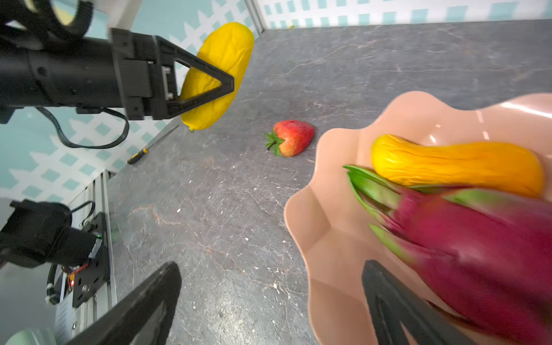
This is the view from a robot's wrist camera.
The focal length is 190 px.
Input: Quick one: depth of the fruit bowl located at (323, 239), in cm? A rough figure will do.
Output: 20 cm
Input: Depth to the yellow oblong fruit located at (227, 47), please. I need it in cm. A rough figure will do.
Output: 22 cm
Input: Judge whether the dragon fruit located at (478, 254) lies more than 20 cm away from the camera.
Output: no
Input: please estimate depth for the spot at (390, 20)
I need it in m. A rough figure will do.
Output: 0.44 m
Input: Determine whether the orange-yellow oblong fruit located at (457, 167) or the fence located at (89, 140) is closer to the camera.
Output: the orange-yellow oblong fruit
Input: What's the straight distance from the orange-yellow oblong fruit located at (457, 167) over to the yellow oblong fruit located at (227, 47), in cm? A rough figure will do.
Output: 25 cm
